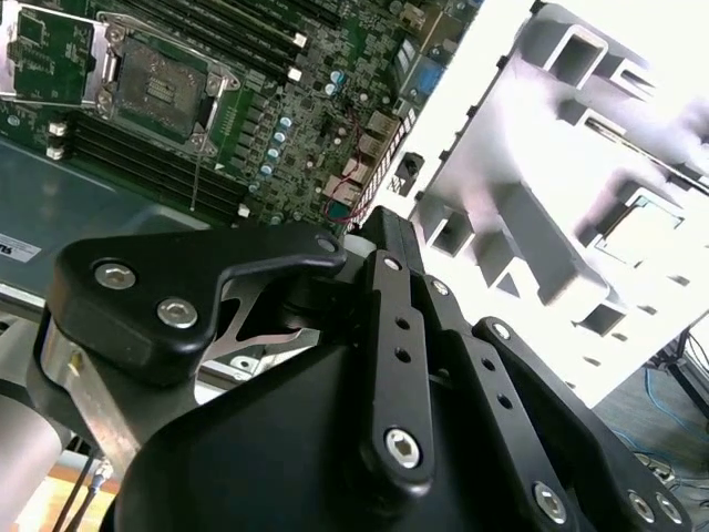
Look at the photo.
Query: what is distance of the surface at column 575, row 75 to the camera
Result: Along the camera's viewing axis, the surface at column 575, row 75 is 288 mm out.
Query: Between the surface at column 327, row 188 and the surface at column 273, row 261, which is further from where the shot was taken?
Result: Depth comparison of the surface at column 273, row 261 and the surface at column 327, row 188: the farther is the surface at column 327, row 188.
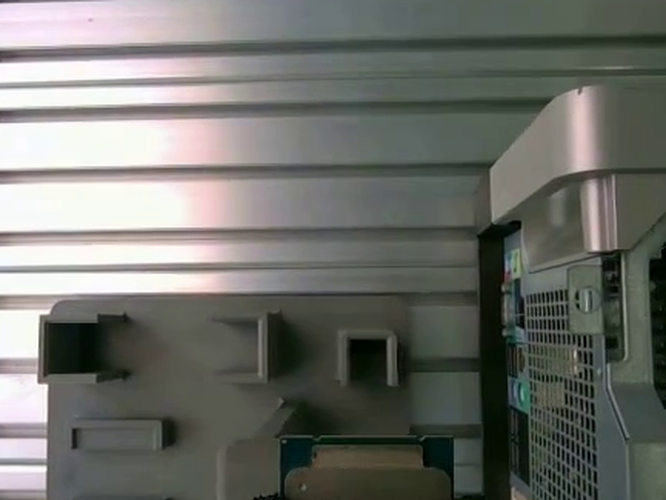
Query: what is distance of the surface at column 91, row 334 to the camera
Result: Along the camera's viewing axis, the surface at column 91, row 334 is 367 mm out.
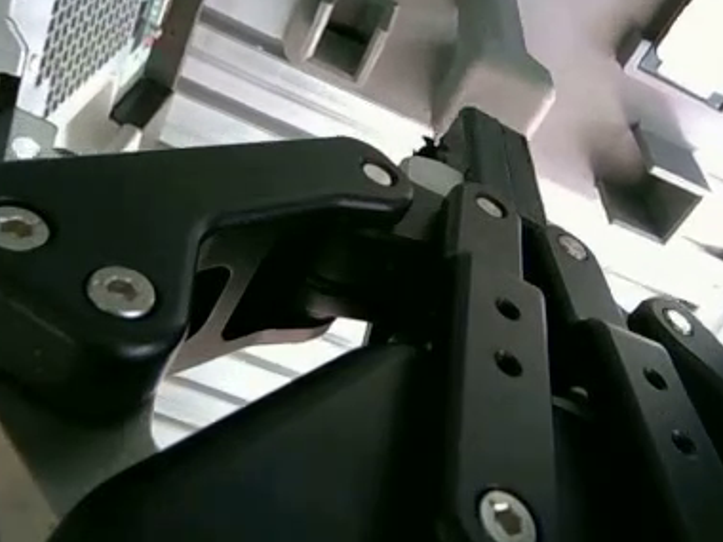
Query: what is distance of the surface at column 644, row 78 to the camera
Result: Along the camera's viewing axis, the surface at column 644, row 78 is 330 mm out.
